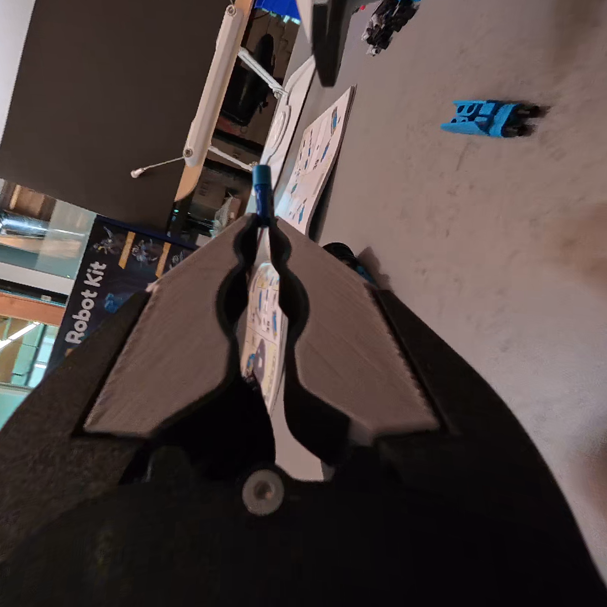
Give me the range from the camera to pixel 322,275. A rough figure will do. roughly 10 cm
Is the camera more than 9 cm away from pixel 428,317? yes
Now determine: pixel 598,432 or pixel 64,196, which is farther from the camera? pixel 64,196
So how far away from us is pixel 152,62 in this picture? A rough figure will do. roughly 44 cm
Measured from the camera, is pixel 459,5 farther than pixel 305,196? no
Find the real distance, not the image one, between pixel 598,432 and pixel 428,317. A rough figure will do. roughly 8 cm
